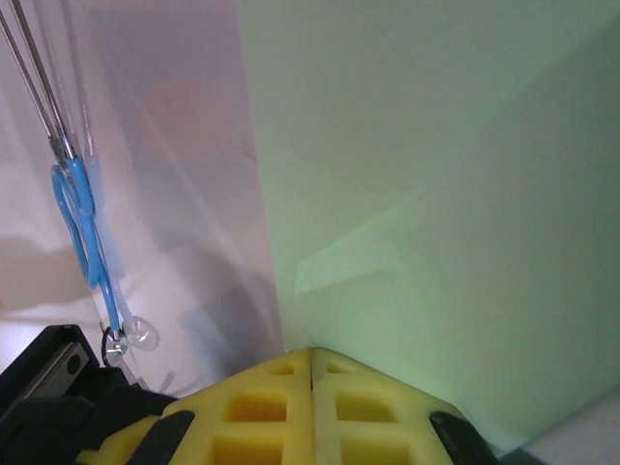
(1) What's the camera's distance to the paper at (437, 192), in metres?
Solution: Approx. 0.054 m
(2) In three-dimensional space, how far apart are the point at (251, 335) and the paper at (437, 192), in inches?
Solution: Approx. 3.5 in
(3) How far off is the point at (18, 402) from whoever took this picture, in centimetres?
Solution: Approx. 11.1 cm
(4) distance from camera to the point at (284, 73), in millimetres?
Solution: Approx. 71 mm
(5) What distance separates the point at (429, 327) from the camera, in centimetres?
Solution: Approx. 6.4 cm
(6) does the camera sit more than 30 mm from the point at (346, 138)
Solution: Yes
